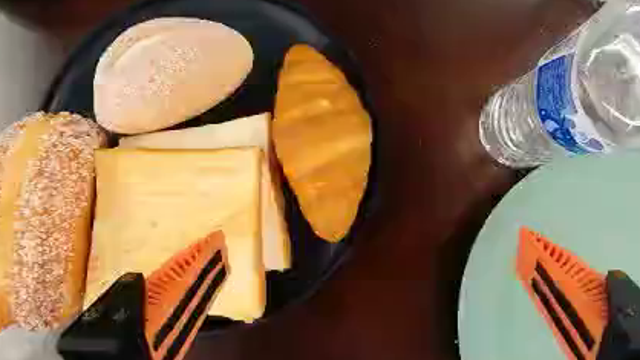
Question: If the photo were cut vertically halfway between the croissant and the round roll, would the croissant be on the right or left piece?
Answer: right

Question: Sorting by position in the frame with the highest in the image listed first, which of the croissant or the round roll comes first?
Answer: the croissant

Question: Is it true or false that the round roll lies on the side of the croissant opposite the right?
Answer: true

